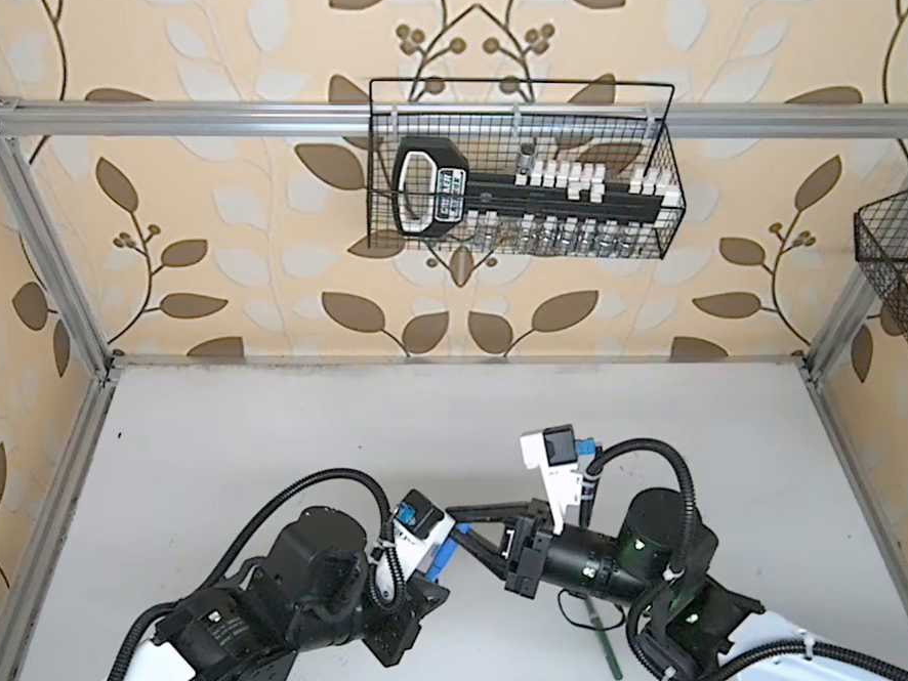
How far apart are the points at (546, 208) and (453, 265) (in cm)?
29.1
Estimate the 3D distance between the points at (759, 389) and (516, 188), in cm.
59.4
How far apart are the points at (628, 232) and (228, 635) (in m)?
0.642
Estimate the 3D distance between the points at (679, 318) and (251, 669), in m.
0.920
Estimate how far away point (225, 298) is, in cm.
117.3
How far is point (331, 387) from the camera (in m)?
1.224
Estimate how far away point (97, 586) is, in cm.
98.3
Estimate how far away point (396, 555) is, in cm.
62.5
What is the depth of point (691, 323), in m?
1.191
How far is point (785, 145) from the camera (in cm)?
96.2
